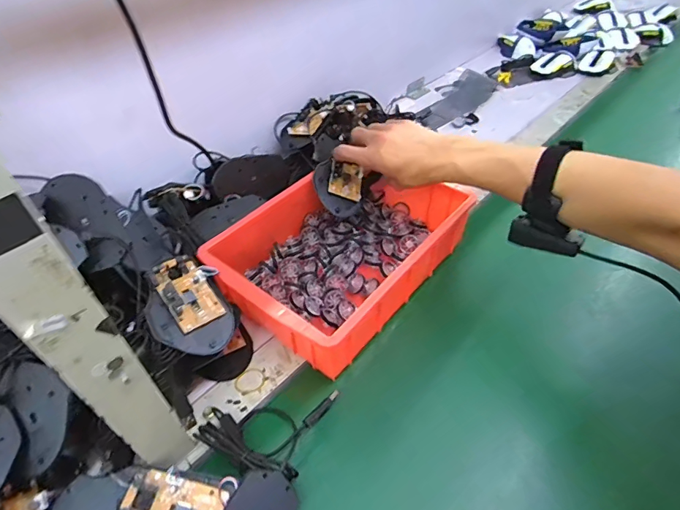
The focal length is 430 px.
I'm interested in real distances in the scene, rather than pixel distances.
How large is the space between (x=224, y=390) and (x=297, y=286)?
14.2cm

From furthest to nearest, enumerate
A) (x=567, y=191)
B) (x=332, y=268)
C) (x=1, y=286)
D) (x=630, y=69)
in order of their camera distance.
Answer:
(x=630, y=69)
(x=332, y=268)
(x=567, y=191)
(x=1, y=286)

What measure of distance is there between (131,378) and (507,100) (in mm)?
829

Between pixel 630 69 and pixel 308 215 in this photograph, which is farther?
pixel 630 69

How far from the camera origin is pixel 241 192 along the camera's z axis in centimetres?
57.7

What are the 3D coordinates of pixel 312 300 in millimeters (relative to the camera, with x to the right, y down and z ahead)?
(-32, 54, 502)

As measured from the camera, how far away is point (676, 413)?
404 mm

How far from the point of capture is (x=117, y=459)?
1.252 ft

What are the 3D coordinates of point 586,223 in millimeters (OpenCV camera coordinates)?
(222, -29, 383)

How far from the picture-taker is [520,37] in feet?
3.288

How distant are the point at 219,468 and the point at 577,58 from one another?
1.091 m

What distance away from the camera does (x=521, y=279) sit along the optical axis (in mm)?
519

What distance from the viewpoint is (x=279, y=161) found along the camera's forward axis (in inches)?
23.53

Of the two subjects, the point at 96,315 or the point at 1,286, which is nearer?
the point at 1,286

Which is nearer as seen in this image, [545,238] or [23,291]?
[23,291]

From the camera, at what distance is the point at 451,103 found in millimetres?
845

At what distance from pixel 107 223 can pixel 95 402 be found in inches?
7.76

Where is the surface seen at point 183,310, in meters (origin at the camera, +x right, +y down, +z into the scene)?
(-0.150, 0.054, 0.410)

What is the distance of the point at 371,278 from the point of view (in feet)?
1.701

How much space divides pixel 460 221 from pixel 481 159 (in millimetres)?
107

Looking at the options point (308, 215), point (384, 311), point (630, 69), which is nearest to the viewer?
point (384, 311)

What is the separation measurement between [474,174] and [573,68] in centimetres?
67.5

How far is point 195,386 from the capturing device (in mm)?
446
